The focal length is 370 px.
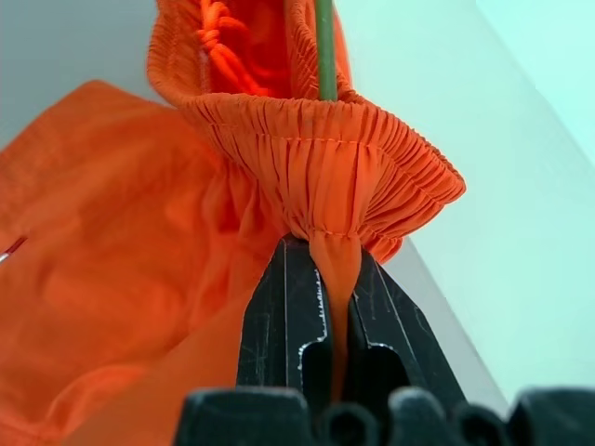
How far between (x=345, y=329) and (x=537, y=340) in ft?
1.364

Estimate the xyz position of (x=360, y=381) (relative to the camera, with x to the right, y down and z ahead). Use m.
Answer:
(0.012, 0.028, 0.064)

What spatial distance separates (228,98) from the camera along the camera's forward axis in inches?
3.09

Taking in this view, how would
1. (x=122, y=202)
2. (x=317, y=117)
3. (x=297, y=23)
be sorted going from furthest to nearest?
(x=122, y=202) → (x=297, y=23) → (x=317, y=117)

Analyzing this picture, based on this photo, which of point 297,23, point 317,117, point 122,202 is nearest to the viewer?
point 317,117

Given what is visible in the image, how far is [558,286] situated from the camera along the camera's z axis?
434mm

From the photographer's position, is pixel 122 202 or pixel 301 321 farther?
pixel 122 202

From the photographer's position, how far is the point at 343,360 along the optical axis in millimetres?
66

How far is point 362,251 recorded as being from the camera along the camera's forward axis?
7.6 cm

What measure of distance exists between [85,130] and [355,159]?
20.0 cm

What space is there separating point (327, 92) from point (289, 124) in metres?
0.019

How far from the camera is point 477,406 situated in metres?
0.053

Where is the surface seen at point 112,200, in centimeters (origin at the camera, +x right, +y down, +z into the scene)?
(-10.0, -1.2, 20.2)

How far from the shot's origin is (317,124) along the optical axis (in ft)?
0.227

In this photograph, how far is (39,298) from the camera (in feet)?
0.598

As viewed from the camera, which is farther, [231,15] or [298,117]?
[231,15]

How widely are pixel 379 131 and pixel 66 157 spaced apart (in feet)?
0.658

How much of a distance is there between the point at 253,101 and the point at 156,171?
153 mm

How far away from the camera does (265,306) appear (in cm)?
6.5

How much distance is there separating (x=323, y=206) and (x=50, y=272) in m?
0.176

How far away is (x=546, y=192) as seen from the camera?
0.503m

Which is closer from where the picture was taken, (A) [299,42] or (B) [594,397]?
(B) [594,397]

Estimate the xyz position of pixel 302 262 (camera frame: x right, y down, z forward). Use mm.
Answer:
(2, 8, 70)
